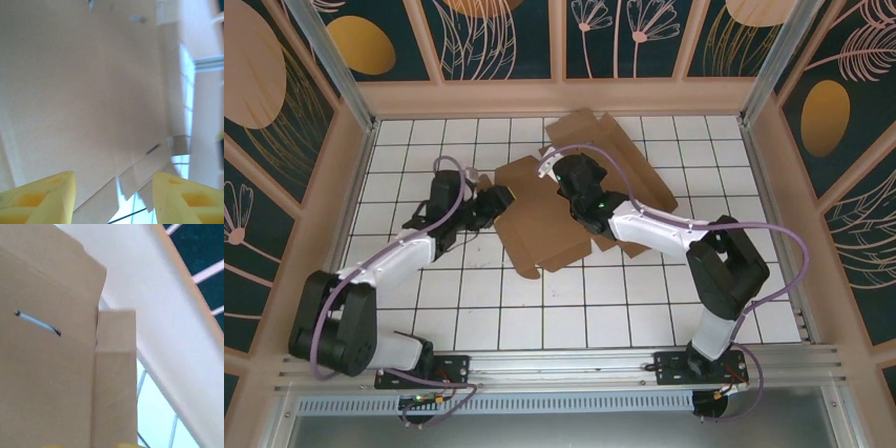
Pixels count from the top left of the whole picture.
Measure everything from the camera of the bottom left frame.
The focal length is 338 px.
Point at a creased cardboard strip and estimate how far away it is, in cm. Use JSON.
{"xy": [113, 384], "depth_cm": 36.6}
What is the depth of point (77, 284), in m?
0.39
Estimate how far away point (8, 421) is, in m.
0.29
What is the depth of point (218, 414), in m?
0.56
